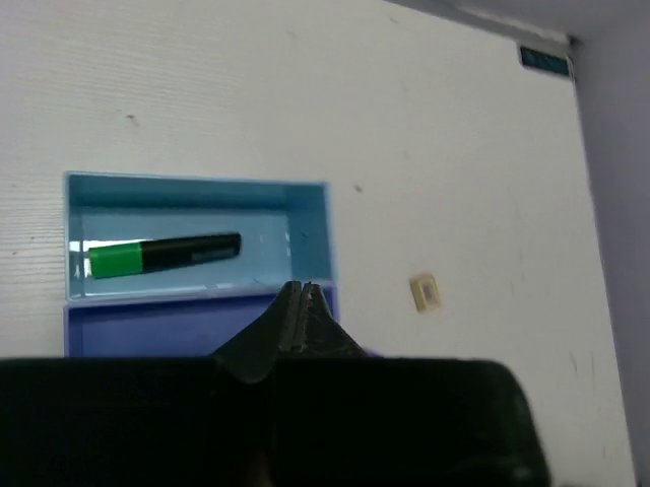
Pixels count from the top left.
<question>I want to know how far the spot at column 413, row 216 is from the camera. I need it in mm.</question>
<answer>411</answer>
<question>farther from camera: the teal plastic bin at column 328, row 233 or the spot at column 224, row 120?</question>
<answer>spot at column 224, row 120</answer>
<question>What distance separates the spot at column 536, row 235 from the camera in mm?</question>
<answer>493</answer>
<question>Quick check: how far is the spot at column 50, row 200 from the teal plastic bin at column 328, row 233 in mm?</question>
<answer>195</answer>
<question>Q: distance between the spot at column 493, row 341 and the spot at column 374, row 264 in mm?</question>
<answer>175</answer>
<question>Which is nearer to the camera, would you say: the spot at column 493, row 341 or the spot at column 50, row 200?</question>
<answer>spot at column 50, row 200</answer>
